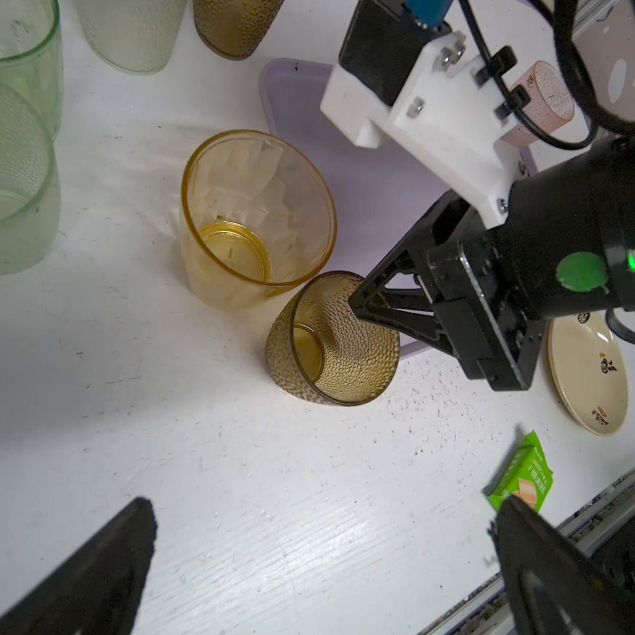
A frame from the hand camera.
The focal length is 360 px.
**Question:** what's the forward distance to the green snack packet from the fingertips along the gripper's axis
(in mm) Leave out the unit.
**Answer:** 166

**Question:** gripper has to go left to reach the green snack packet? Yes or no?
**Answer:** No.

